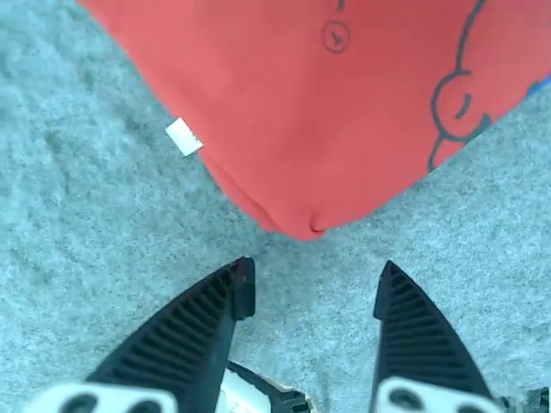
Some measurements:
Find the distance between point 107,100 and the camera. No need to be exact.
0.19 meters.

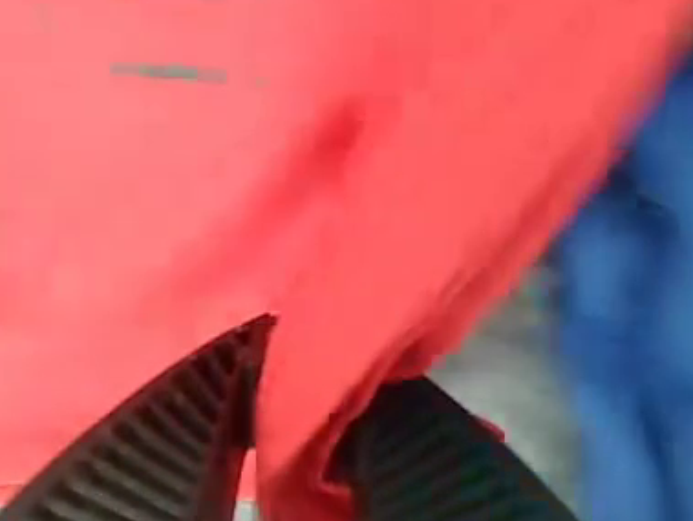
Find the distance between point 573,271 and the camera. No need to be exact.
0.14 meters.

